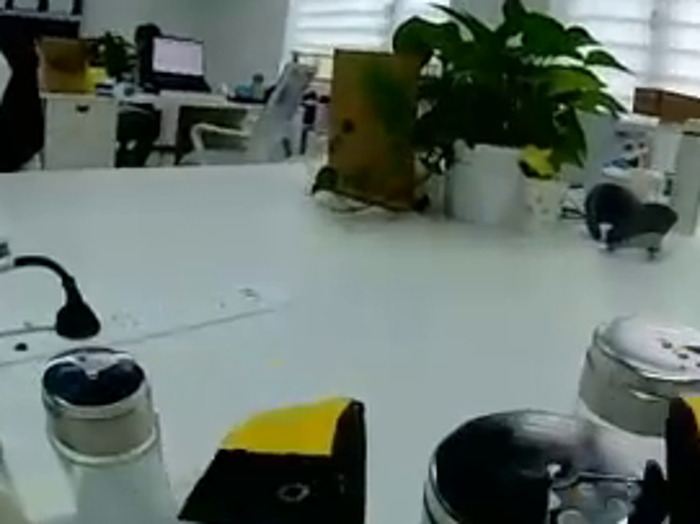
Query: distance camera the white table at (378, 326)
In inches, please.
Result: 18.1 inches
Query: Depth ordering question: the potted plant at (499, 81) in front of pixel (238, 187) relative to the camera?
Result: yes
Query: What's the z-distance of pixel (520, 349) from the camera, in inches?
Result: 16.9 inches
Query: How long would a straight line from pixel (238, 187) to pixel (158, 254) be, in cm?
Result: 38.1 centimetres
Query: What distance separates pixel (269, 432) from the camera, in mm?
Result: 104 millimetres
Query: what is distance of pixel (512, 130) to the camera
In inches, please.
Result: 30.6 inches
